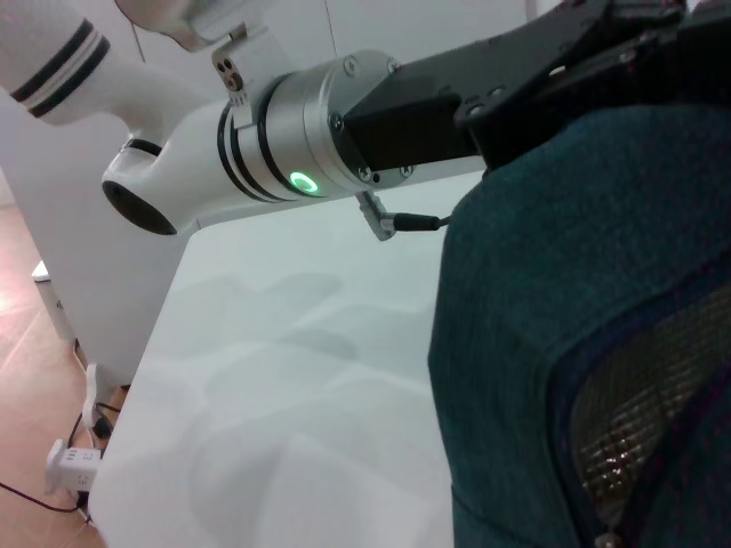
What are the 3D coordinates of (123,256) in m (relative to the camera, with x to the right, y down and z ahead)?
(-0.550, -0.046, 1.537)

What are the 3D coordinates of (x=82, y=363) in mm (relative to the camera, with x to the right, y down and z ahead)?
(-792, 237, 1904)

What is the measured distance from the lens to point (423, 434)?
36.6 centimetres

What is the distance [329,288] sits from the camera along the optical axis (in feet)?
1.730

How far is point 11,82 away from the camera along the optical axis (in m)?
0.364

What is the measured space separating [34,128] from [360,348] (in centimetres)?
120.4

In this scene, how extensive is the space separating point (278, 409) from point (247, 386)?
0.113 feet

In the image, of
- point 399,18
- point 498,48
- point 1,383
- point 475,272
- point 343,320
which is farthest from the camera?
point 1,383

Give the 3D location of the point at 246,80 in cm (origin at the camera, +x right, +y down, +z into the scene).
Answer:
(-5.7, -8.9, 31.3)

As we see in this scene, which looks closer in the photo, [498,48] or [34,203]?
[498,48]

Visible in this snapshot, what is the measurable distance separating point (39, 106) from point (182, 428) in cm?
19.3

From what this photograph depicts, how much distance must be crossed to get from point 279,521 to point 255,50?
21.7 centimetres

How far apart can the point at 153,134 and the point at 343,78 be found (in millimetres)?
161

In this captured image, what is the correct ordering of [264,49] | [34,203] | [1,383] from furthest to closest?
[1,383], [34,203], [264,49]

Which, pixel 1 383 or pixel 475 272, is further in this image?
pixel 1 383

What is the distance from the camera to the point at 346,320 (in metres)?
0.481

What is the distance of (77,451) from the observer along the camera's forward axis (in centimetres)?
152.6

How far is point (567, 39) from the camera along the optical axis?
0.706ft

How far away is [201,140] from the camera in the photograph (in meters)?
0.352

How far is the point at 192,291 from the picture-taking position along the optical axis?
1.820ft

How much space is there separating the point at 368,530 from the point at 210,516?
0.259ft

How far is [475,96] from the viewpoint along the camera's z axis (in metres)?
0.223
